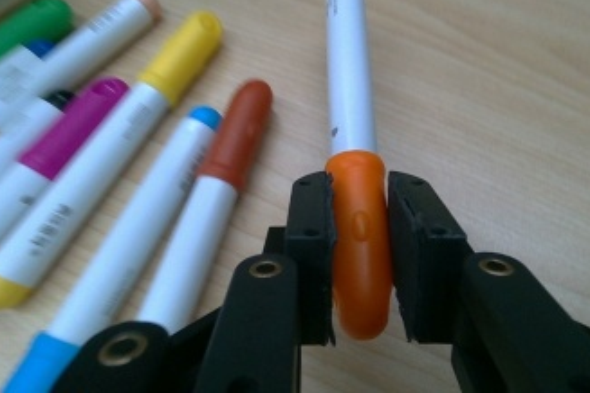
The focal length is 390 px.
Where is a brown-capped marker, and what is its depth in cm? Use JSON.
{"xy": [215, 186], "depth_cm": 13.2}
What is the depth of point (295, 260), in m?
0.073
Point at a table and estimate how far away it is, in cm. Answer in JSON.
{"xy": [574, 96], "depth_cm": 16.4}
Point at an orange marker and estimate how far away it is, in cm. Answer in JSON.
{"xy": [352, 105], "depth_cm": 11.8}
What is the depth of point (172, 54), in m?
0.159
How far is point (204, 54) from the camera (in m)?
0.168
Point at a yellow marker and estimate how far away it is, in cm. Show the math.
Location: (89, 159)
Edge pixels: (82, 148), (115, 175)
Apparent size = sqrt((115 - 82)^2 + (175 - 148)^2) = 43 px
Physical size ≈ 1.5 cm
Distance = focal length * physical size / apparent size = 390 * 1.5 / 43 = 13.6 cm
